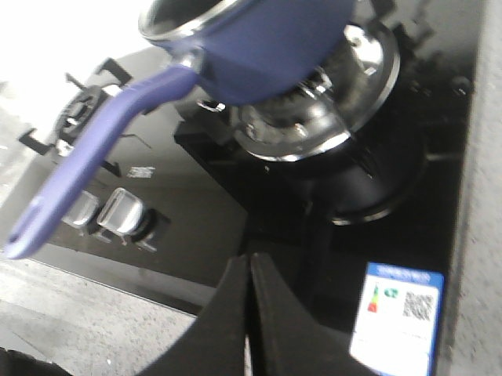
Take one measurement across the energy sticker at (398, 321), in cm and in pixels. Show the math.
True size: about 4.7 cm
Edges: (356, 315), (437, 328)
Size in the image = sqrt((437 - 356)^2 + (328 - 315)^2) = 82 px
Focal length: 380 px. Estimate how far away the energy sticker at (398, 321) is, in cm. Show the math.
Depth = focal length * true size / size in the image = 380 * 4.7 / 82 = 21.8 cm
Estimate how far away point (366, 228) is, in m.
0.277
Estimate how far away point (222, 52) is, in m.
0.255
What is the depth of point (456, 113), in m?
0.290
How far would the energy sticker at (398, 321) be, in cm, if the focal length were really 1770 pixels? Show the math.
Depth = focal length * true size / size in the image = 1770 * 4.7 / 82 = 101.5 cm
